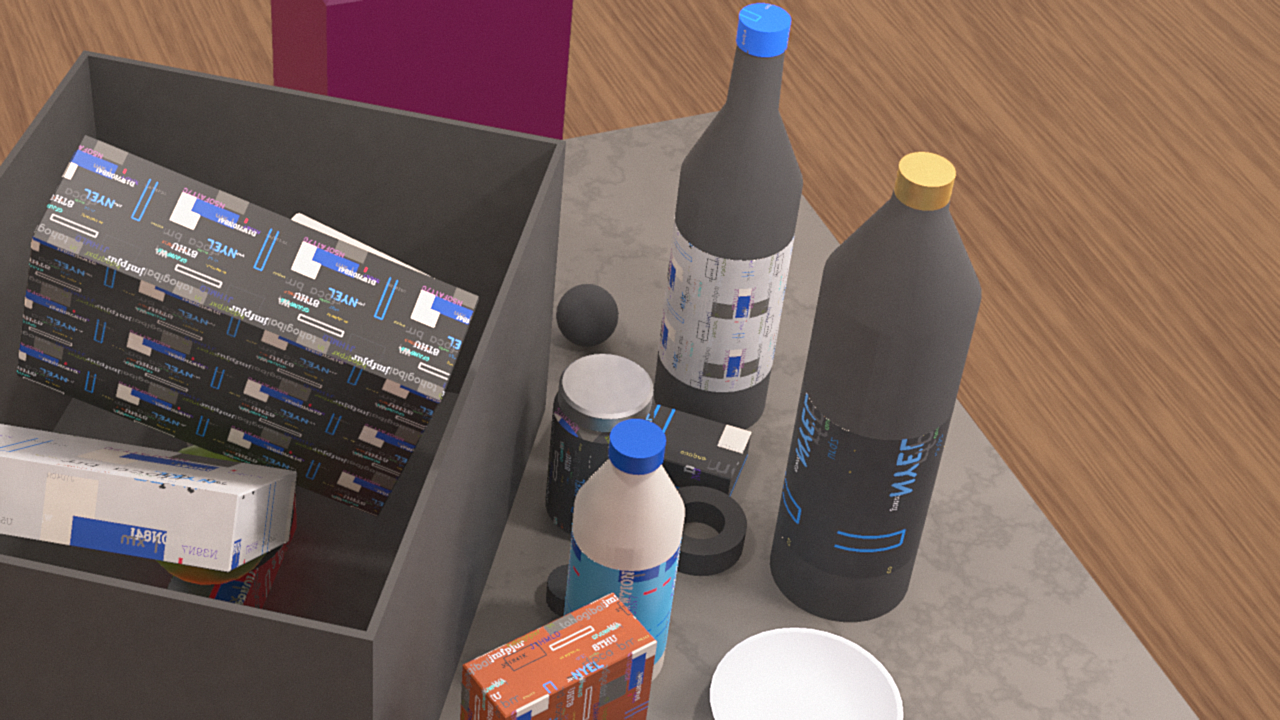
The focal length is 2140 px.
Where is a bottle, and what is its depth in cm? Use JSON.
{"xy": [732, 240], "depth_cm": 129.9}
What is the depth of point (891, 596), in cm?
129.6
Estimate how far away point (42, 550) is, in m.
1.281
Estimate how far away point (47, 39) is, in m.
3.169
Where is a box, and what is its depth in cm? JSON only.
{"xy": [235, 326], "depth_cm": 102.8}
